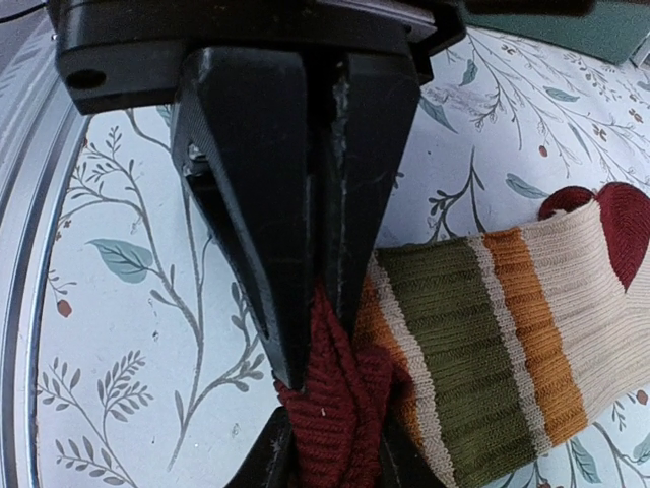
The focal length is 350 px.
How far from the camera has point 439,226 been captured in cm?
13.0

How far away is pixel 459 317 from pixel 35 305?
16.1cm

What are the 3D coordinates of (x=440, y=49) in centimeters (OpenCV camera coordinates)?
(3.4, -5.7, 8.9)

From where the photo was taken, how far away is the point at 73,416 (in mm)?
89

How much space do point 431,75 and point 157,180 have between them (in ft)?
0.372

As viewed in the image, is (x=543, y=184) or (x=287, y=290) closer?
(x=287, y=290)

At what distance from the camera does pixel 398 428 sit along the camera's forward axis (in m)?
0.072

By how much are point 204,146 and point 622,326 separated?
0.162 meters

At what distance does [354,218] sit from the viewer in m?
0.071

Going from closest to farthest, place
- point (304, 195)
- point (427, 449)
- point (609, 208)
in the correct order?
point (304, 195) → point (427, 449) → point (609, 208)

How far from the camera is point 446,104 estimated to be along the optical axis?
163mm

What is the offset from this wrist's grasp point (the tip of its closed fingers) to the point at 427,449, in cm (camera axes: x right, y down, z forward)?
(2.7, 0.7, -0.9)

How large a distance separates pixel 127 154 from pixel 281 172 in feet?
0.392

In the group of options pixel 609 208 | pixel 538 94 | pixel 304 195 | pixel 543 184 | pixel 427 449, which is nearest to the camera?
pixel 304 195

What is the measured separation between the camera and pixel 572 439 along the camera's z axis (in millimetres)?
94

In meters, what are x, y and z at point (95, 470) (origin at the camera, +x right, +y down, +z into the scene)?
(-0.079, 0.078, 0.082)

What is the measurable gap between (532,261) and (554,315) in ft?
0.071

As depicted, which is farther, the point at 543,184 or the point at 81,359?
the point at 543,184

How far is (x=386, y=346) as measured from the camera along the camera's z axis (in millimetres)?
99

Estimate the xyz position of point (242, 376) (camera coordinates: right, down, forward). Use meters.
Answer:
(-0.027, 0.043, 0.102)

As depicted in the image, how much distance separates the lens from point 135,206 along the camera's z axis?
0.418 ft

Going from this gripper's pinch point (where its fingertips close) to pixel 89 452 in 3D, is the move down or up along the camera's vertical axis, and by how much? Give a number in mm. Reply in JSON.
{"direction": "down", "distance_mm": 20}

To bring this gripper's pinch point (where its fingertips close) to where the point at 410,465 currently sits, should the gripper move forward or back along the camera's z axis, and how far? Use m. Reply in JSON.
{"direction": "back", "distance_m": 0.034}

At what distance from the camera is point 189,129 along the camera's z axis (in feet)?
0.202

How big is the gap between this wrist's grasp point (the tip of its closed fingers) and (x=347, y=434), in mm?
22

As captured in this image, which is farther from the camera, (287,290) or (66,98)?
(66,98)

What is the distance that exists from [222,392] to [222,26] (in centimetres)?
9.9
